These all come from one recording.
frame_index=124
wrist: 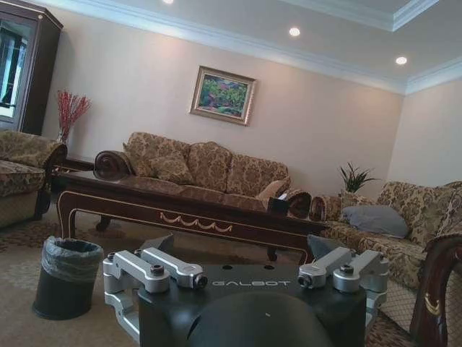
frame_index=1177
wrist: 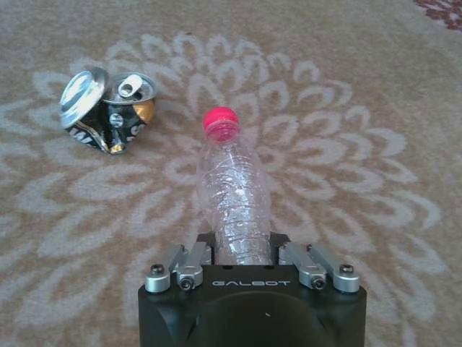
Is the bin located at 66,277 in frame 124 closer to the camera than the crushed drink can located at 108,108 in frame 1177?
no
